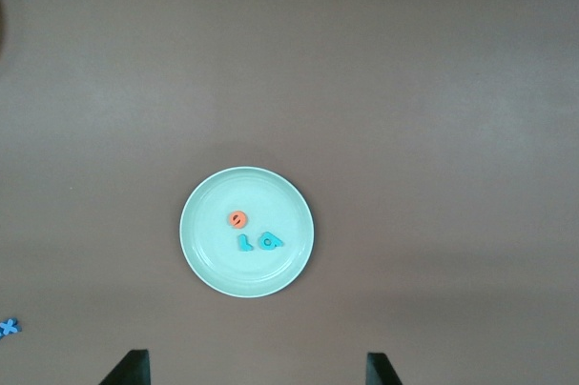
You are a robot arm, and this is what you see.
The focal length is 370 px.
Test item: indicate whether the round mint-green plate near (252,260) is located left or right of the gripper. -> left
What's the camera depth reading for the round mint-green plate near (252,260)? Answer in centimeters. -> 57.0
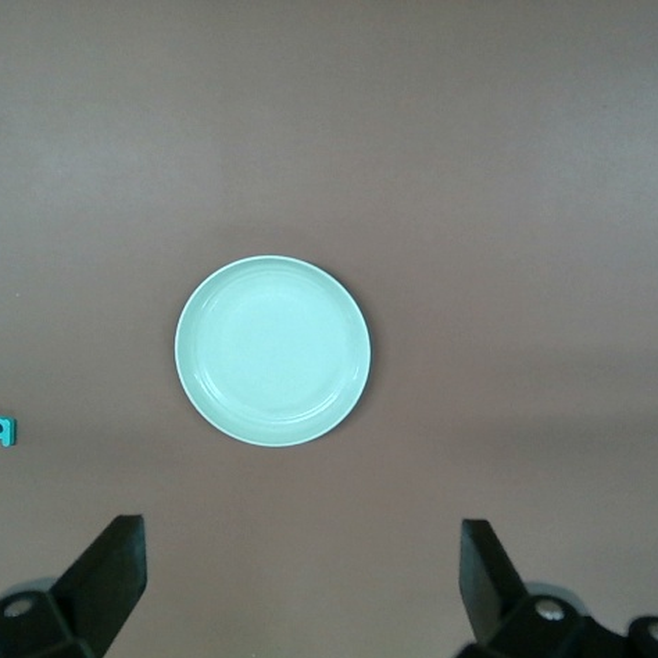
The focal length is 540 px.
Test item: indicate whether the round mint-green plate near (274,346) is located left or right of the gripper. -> left
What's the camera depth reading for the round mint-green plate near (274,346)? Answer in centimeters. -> 56.0
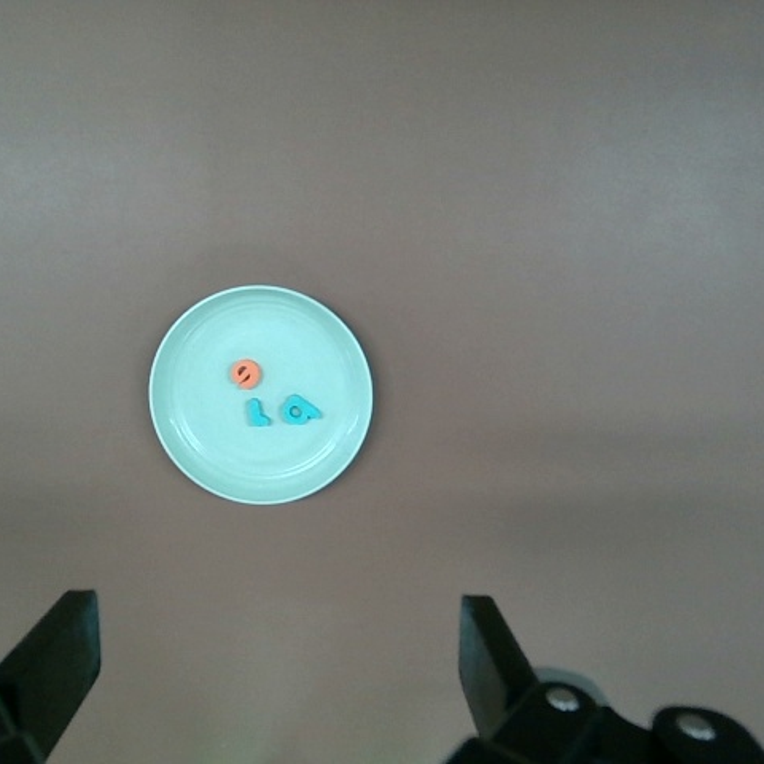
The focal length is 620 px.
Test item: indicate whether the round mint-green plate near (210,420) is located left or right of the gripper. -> left
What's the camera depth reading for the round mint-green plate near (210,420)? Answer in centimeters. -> 56.8
